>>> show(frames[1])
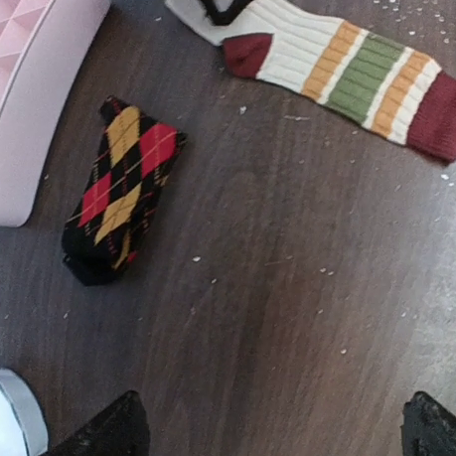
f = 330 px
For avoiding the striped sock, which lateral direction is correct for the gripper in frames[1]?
left
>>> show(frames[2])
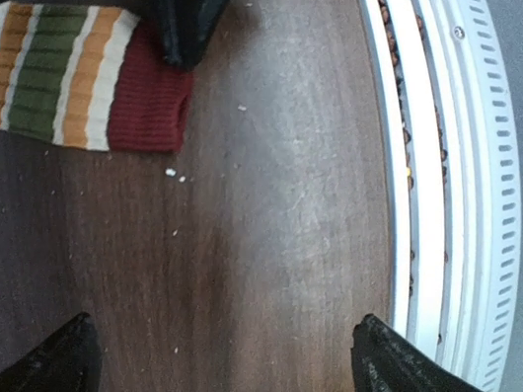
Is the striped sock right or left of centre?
left
